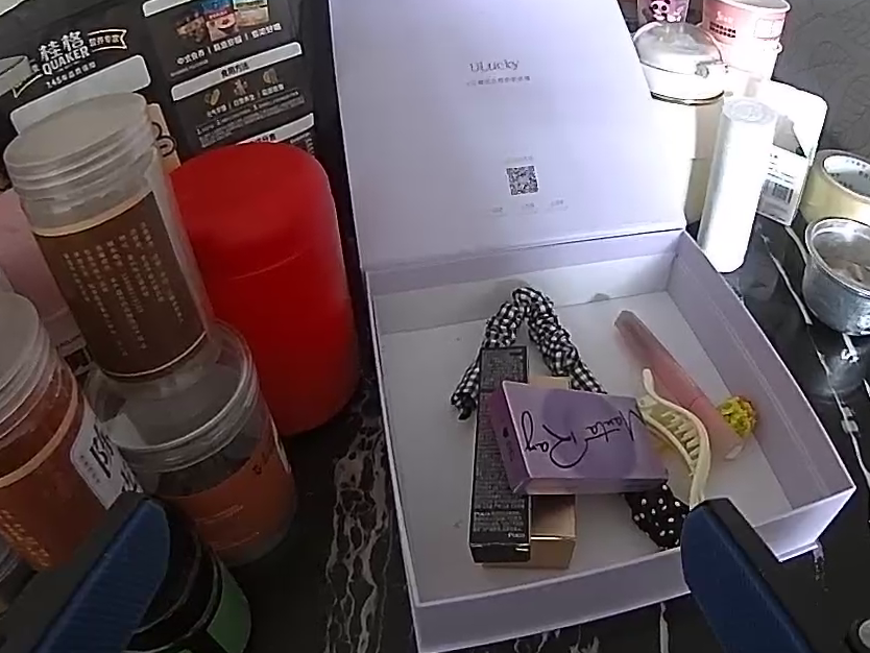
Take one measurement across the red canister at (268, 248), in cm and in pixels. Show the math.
Real size ≈ 16.5 cm
Opposite edges: (239, 144), (319, 424)
Apparent size = √((319 − 239)² + (424 − 144)²) = 291 px
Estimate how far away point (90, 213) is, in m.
0.200
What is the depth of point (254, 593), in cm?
30.2
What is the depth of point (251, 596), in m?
0.301
